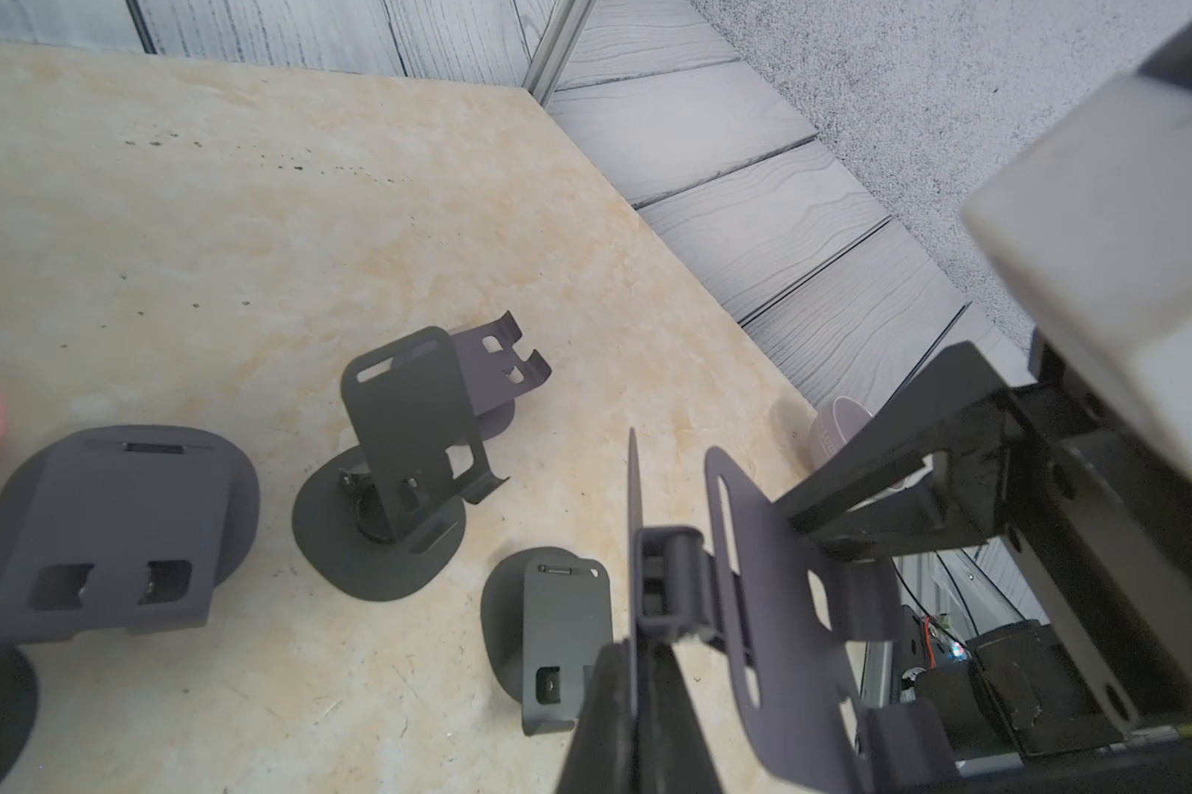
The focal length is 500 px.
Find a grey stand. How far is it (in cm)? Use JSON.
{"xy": [546, 616], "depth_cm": 26.7}
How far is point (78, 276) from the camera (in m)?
0.247
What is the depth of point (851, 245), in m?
0.613
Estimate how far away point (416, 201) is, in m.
0.426
